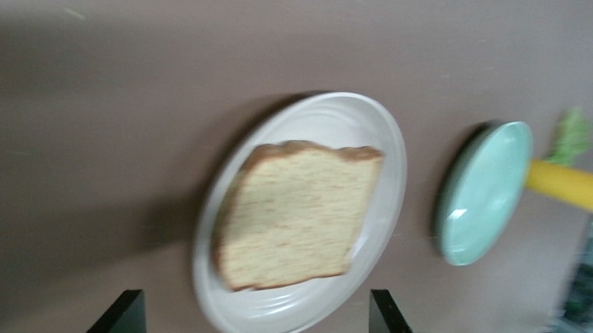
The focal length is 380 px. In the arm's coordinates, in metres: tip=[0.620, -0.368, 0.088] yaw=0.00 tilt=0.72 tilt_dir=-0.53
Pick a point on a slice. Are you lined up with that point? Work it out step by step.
Slice: pixel (297, 199)
Going straight down, the gripper lands at: (168, 201)
Error right in the image ~ 0.086 m
Error up in the image ~ -0.021 m
Image right, in the arm's axes = (cos(yaw), sin(yaw)) = (cos(0.00), sin(0.00)) = (1.000, 0.000)
Image up, in the arm's axes = (-sin(yaw), cos(yaw)) = (0.000, 1.000)
Move = error right * image right + error up * image up = 0.086 * (1.000, 0.000) + (-0.021) * (0.000, 1.000) = (0.086, -0.021) m
Target = tip + move = (0.620, -0.368) + (0.086, -0.021) = (0.706, -0.389) m
Distance to move = sqrt(0.086**2 + (-0.021)**2) = 0.089 m
Lined up (within 0.02 m)? 0.089 >= 0.02, so no
